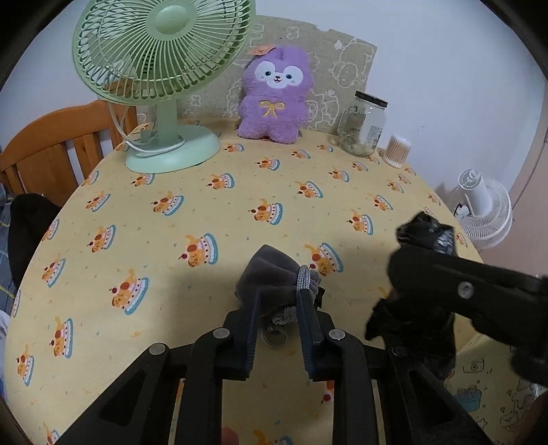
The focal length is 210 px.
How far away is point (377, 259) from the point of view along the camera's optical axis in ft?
0.68

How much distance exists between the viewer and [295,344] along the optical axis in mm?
139

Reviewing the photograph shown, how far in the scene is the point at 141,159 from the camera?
0.25m

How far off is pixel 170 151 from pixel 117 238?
0.16 metres

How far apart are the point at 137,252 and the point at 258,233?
0.401 feet

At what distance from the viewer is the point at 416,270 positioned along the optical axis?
65 mm

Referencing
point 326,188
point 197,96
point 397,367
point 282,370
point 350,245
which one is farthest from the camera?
point 197,96

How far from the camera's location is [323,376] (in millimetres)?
62

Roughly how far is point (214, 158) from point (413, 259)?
31.0 centimetres

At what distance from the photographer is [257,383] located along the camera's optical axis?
11.6 cm

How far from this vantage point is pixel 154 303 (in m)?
0.14

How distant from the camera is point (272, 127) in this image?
0.35 m

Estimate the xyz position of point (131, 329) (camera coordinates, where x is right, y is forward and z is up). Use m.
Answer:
(-0.109, 0.121, -0.068)

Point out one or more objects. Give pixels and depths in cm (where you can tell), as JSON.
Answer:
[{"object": "white floor fan", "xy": [483, 208]}, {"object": "yellow tablecloth", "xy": [212, 205], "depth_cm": 22.7}, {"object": "purple plush toy", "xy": [274, 99], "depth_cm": 31.9}, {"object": "small grey drawstring pouch", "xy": [270, 277]}, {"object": "glass jar", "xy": [362, 126]}, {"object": "green desk fan", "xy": [160, 79], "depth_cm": 14.9}]

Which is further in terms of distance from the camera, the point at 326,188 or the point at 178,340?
the point at 326,188

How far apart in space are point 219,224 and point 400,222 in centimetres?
24.1

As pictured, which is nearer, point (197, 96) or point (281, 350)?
point (281, 350)

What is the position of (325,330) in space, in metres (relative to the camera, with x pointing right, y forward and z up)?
(0.021, 0.082, -0.038)
